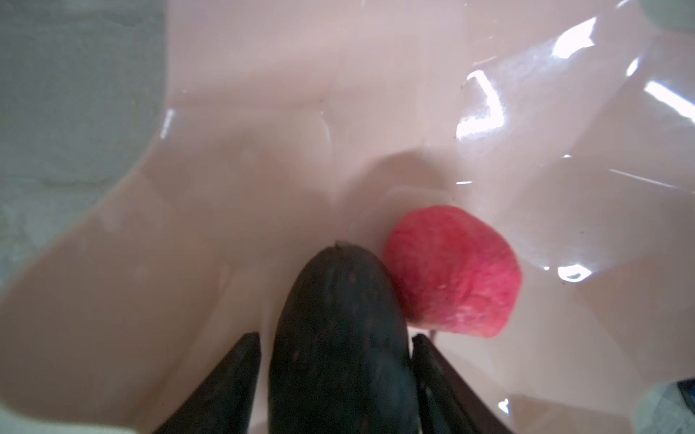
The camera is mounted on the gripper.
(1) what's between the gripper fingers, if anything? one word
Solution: Avocado
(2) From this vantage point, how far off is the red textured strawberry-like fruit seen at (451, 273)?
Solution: The camera sees the red textured strawberry-like fruit seen at (451, 273) at a depth of 3.4 in.
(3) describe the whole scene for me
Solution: A glossy pale-pink bowl fills most of the view, with a near-black, avocado-like item and a red, strawberry-like item inside it. Two dark gripper fingers reach in from the bottom, on either side of the dark item. A greyish surface shows beyond the bowl at the upper left.
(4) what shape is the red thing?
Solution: It's a chunky, rounded lump with blunt corners.
